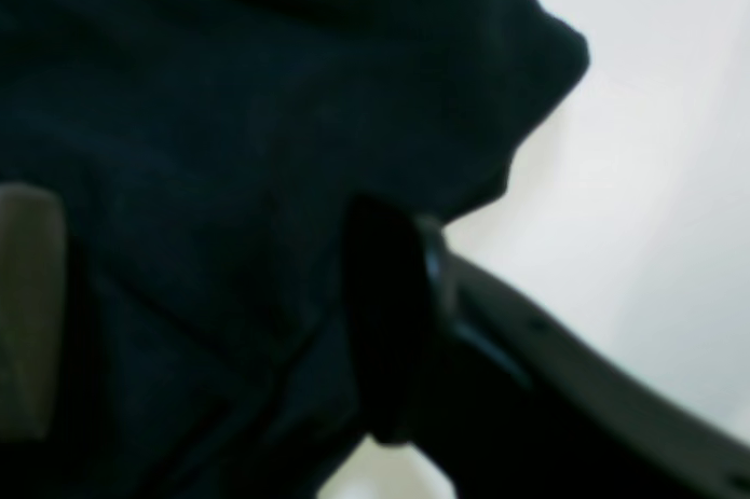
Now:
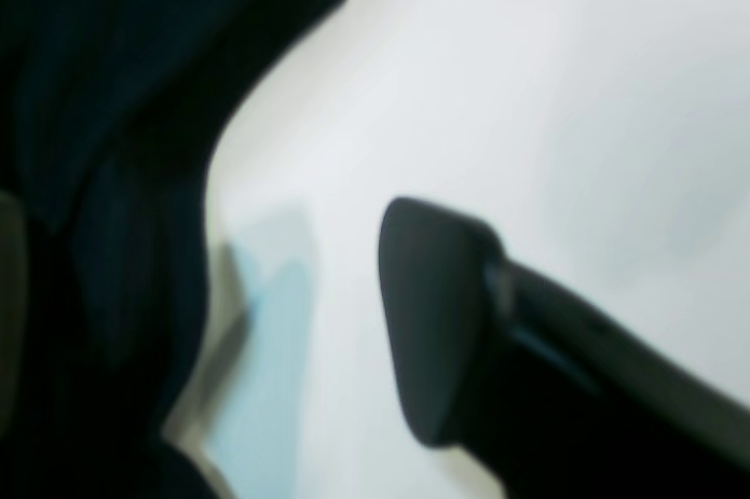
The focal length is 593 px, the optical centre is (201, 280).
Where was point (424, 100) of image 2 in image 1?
[534, 282]
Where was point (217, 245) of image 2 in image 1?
hidden
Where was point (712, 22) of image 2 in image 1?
[739, 268]
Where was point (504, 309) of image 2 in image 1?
on the gripper
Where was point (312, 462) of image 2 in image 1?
out of view
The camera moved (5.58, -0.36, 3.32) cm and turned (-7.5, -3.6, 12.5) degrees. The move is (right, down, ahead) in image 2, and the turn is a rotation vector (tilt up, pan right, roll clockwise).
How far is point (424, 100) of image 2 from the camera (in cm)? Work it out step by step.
In image 1: (534, 282)
Lens distortion: small
Without the rotation = (534, 282) rotated by (7.5, 3.6, -12.5) degrees = (574, 122)
Shift in x = 574 − 424 = 150 px
Pixels from centre = 574 − 201 = 373 px
Depth = (focal length × move right − pixels from centre × move ahead) ÷ shift = (593 × 5.58 − 373 × 3.32) ÷ 150 = (3308.94 − 1238.36) ÷ 150 = 2070.58 ÷ 150 = 13.8 cm
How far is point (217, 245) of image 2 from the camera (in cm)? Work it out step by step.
In image 1: hidden, so can't triangulate
Estimated depth ≈ 13.6 cm
